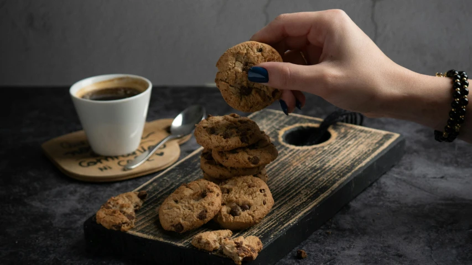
**Would you say the cork coaster is behind the point at (426,1), depth-wise, from the camera's view?**
no

**Check whether the chocolate chip cookie at (239,80) lies at a greater depth than the metal spoon.**
no

**How far back is the point at (151,17) relative to the beaded bracelet at (455,106), as seen by the camera? A rough figure will do. Tell me briefly.**
Looks like 37 cm.

**Which is the more distant of the white ceramic cup at (112,115) and the broken cookie piece at (120,211)? Tell me briefly.**
I think the white ceramic cup.

**What's the range from the camera to the point at (130,104)? A rough figure will do. Tell me briefly.**
Approximately 79 cm.

